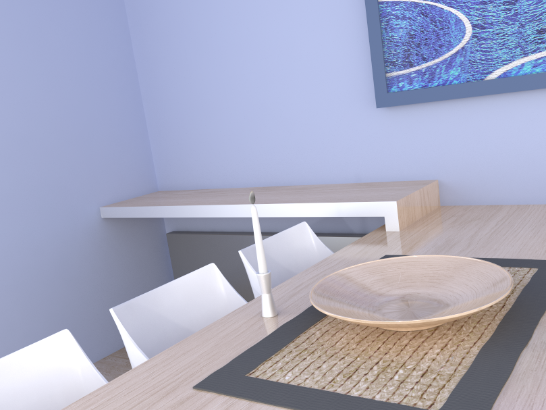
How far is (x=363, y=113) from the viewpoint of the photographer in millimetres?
2849

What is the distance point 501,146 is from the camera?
2511 mm

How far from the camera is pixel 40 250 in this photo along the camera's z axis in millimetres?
3124

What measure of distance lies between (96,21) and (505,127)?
7.54 ft

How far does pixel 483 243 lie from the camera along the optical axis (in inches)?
79.6

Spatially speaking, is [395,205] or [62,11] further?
[62,11]

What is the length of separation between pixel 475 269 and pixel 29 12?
2.62 m

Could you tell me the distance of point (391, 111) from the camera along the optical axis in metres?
2.77

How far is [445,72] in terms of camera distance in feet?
8.24

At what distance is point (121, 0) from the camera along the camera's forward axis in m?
3.58

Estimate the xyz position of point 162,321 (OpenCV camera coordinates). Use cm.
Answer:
(-34, 36, 186)

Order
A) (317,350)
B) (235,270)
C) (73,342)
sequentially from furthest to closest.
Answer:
(235,270), (73,342), (317,350)

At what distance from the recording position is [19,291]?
3.03 meters

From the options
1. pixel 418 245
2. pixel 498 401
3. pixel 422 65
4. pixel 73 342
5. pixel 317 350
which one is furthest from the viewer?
pixel 422 65

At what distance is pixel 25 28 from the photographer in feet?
10.1

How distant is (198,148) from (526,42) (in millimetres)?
1886

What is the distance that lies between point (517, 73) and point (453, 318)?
1458 mm

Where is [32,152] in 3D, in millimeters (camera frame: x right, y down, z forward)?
(-1229, -268, 3096)

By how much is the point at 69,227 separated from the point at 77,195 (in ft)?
0.59

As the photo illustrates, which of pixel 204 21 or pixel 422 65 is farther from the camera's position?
pixel 204 21

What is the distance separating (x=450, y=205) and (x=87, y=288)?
2002mm

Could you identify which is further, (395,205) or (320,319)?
(395,205)

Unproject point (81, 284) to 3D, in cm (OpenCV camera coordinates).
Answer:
(-105, 44, 332)
